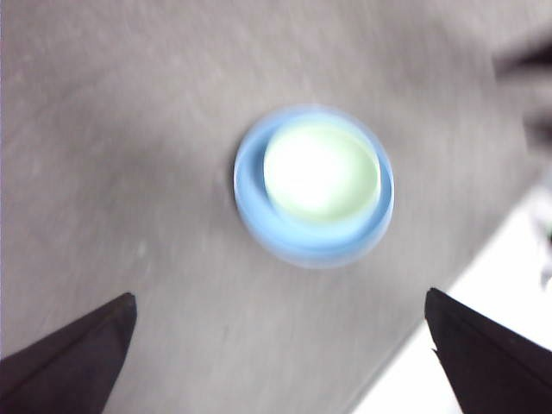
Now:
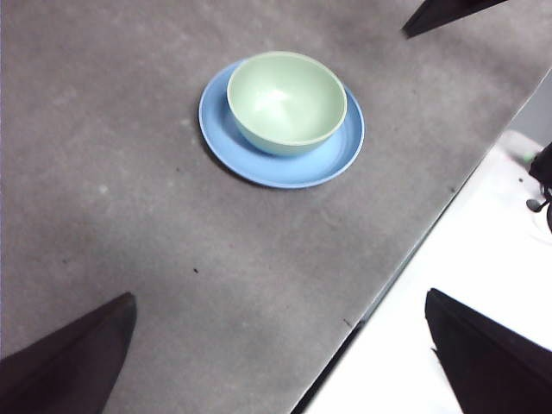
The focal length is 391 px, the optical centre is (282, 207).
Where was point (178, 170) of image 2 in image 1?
[210, 230]
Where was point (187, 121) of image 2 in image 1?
[221, 176]
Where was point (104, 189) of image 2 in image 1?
[142, 249]
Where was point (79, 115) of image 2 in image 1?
[116, 166]
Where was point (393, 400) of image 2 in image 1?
out of view
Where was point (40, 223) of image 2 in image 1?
[85, 285]
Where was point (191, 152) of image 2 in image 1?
[223, 210]
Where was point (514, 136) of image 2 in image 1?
[541, 198]
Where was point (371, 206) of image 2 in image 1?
[391, 274]
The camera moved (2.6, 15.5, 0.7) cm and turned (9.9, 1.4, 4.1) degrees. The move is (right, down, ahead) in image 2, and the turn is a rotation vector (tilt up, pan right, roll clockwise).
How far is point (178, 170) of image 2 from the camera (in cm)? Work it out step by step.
Same point in image 1: (210, 230)
Lens distortion: small
Without the rotation = (210, 230) rotated by (-9.9, -1.4, -4.1) degrees = (202, 305)
Shift in y = 305 - 170 = 135 px
Pixels from centre = 305 - 207 = 98 px
Depth = (focal length * move down - pixels from centre * move ahead) / shift = (391 * 15.5 - 98 * 0.7) / 135 = (6060.5 - 68.6) / 135 = 5991.9 / 135 = 44.4 cm
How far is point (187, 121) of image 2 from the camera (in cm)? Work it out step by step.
Same point in image 1: (221, 176)
Lens distortion: small
Without the rotation = (221, 176) rotated by (-9.9, -1.4, -4.1) degrees = (211, 249)
Shift in y = 249 - 121 = 128 px
Pixels from centre = 249 - 207 = 42 px
Depth = (focal length * move down - pixels from centre * move ahead) / shift = (391 * 15.5 - 42 * 0.7) / 128 = (6060.5 - 29.4) / 128 = 6031.1 / 128 = 47.1 cm
